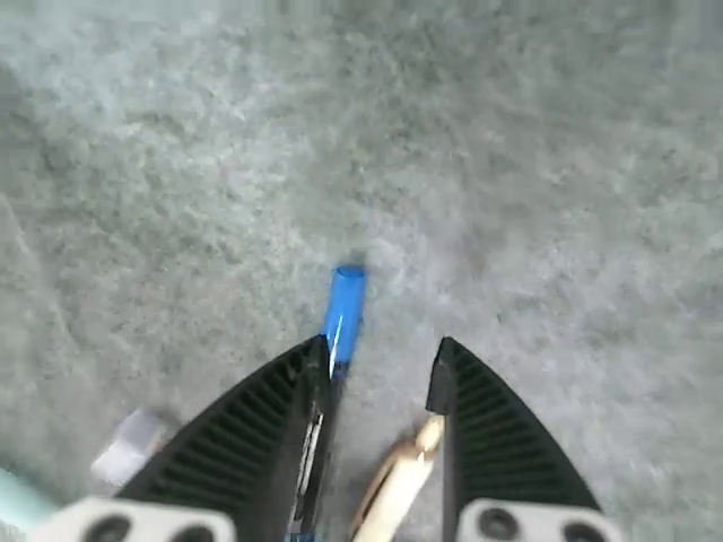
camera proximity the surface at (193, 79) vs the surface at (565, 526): the surface at (565, 526)
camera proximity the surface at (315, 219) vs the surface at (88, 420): the surface at (315, 219)
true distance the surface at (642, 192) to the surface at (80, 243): 6 inches
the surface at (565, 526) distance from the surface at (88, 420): 6 inches
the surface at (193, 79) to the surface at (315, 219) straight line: 2 inches
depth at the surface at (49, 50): 5 inches
